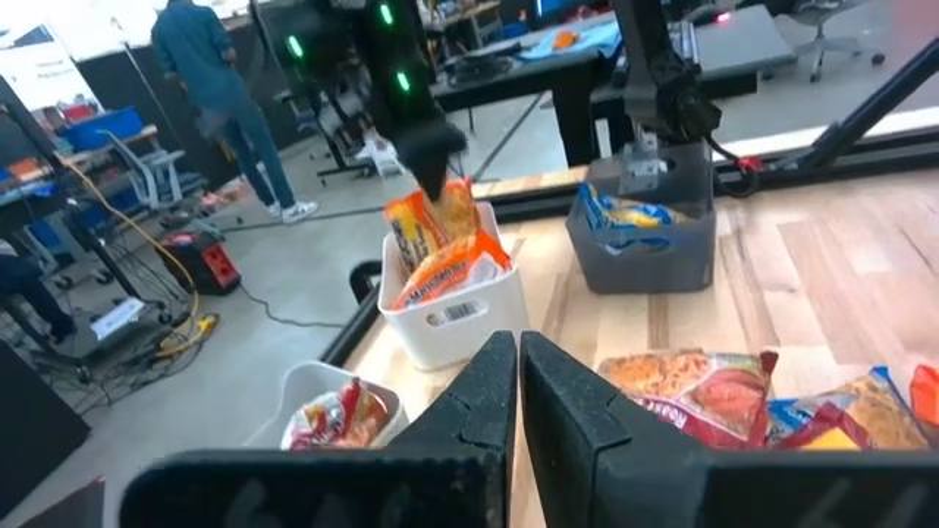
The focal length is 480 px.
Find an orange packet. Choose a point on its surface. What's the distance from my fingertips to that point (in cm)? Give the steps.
Where the fingertips would meet: at (517, 351), depth ≈ 11.0 cm
Orange packet: at (471, 261), depth ≈ 44.9 cm
Forward = object depth - fingertip depth = 44.9 - 11.0 = 33.9 cm
Right of the fingertips ≈ -1.2 cm
Down from the fingertips ≈ -2.5 cm
Straight-line distance = sqrt(forward^2 + right^2 + down^2) = sqrt(33.9^2 + (-1.2)^2 + (-2.5)^2) = 34.0 cm
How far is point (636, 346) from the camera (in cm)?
41.1
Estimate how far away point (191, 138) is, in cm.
454.2
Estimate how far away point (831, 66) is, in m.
3.17
